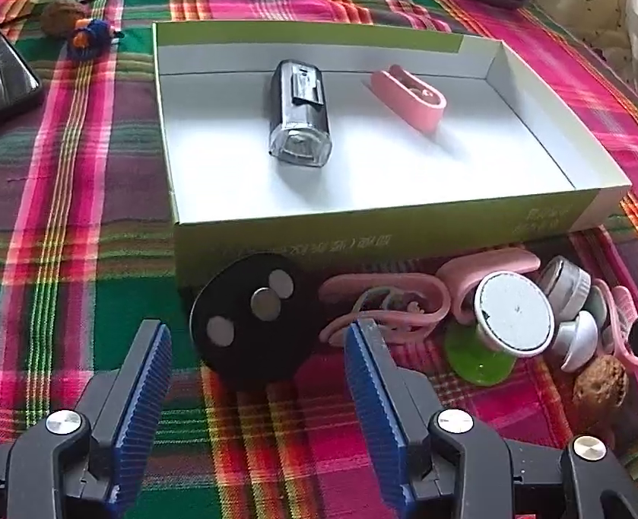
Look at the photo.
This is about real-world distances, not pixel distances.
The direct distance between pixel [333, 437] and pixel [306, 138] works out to 12.7 cm.
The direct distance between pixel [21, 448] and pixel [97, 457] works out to 1.4 cm.
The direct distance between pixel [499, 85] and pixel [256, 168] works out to 20.6 cm.
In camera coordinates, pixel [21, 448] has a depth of 6.5 cm.
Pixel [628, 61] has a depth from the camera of 63.1 cm.
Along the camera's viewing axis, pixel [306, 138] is 20.6 cm out.
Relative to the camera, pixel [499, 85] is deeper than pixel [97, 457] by 23.6 cm.
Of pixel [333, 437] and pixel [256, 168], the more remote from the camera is pixel [256, 168].
